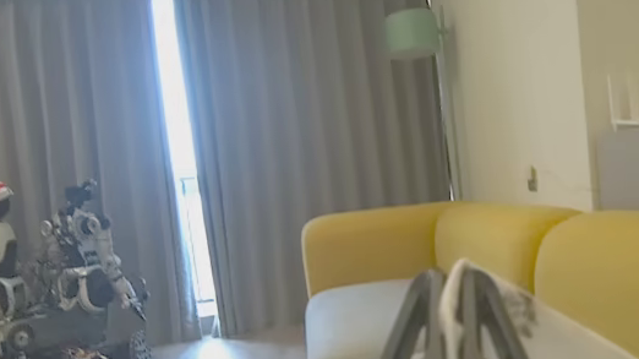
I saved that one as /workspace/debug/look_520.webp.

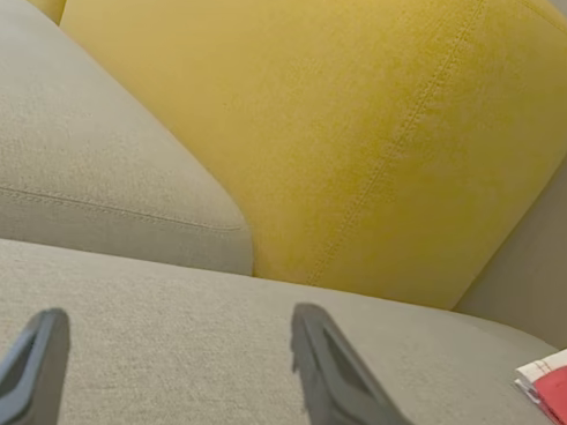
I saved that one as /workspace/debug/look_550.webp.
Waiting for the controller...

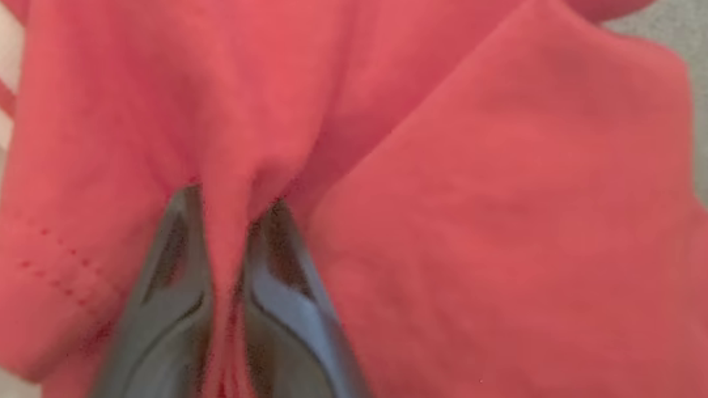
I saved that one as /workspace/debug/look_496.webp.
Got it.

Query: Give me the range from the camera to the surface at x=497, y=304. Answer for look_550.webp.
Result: 82 centimetres
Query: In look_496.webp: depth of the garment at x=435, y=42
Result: 11 centimetres
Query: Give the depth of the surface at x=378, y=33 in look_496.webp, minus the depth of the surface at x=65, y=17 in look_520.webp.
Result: -364 centimetres
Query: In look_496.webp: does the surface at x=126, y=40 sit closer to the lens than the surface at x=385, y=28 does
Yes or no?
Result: yes
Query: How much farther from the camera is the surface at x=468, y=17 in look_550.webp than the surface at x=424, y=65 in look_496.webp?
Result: 49 centimetres
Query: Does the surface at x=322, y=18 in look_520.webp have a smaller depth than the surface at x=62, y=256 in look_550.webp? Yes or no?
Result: no
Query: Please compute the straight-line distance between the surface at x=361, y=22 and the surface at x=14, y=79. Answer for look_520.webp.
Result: 196 centimetres
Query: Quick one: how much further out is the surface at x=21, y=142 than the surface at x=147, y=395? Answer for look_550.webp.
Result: 26 centimetres
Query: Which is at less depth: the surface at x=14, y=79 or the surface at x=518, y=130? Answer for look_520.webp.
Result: the surface at x=518, y=130
